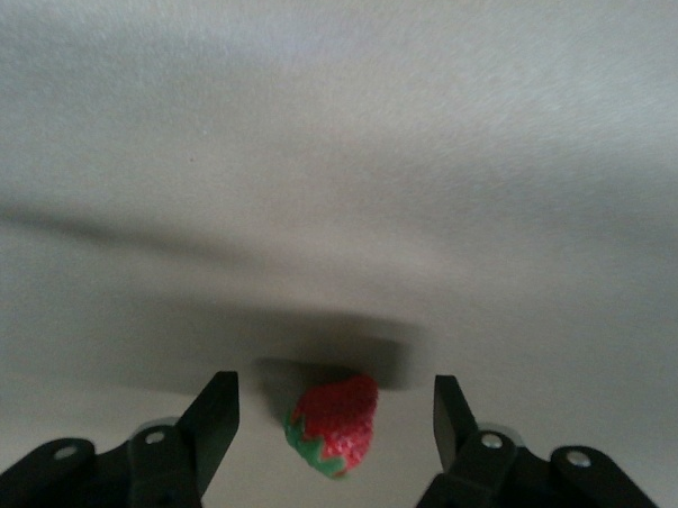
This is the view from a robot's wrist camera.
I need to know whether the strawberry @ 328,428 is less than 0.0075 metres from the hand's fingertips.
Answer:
no
